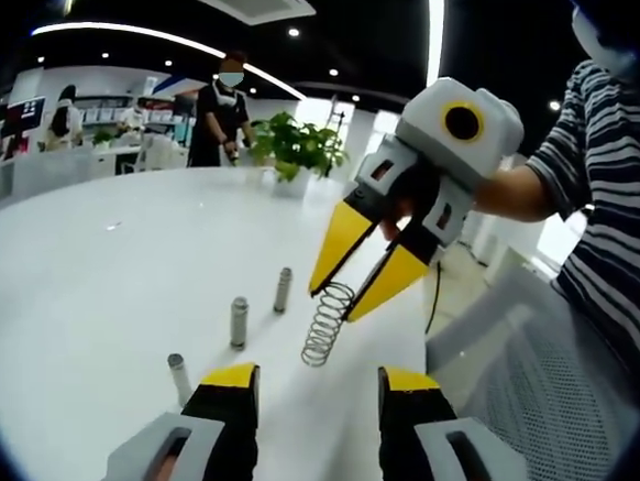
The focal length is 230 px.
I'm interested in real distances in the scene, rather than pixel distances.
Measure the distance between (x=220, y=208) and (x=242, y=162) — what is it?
0.938m

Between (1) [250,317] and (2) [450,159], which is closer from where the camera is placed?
(2) [450,159]

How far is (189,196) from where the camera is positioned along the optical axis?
2.023 feet

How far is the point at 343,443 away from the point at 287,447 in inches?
1.77

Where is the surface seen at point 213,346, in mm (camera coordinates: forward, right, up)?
(192, -103, -100)

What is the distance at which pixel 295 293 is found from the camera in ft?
1.031

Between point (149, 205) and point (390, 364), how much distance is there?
0.624 m

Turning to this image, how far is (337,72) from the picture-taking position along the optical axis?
3.663 metres

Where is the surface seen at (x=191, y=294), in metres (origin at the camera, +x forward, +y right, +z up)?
(0.250, -0.158, -0.063)

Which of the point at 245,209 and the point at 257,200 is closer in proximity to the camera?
the point at 245,209

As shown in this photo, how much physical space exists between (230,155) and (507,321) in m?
1.515

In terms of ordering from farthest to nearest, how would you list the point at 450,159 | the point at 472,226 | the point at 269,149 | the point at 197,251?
the point at 472,226, the point at 269,149, the point at 197,251, the point at 450,159

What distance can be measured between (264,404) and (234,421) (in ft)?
0.384

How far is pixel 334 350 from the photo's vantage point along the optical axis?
0.231 meters

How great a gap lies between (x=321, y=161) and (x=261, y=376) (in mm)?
794

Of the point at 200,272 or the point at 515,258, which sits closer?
the point at 200,272

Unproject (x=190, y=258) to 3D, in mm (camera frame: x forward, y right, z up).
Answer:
(324, -202, -24)

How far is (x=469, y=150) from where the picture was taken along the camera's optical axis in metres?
0.126

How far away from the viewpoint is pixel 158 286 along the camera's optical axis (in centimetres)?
24.0

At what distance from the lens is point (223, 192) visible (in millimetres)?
743

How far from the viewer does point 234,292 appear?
27.9cm

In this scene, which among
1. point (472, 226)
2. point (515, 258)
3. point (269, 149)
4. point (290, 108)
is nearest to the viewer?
point (269, 149)

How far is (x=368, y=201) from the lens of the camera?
12.8 centimetres
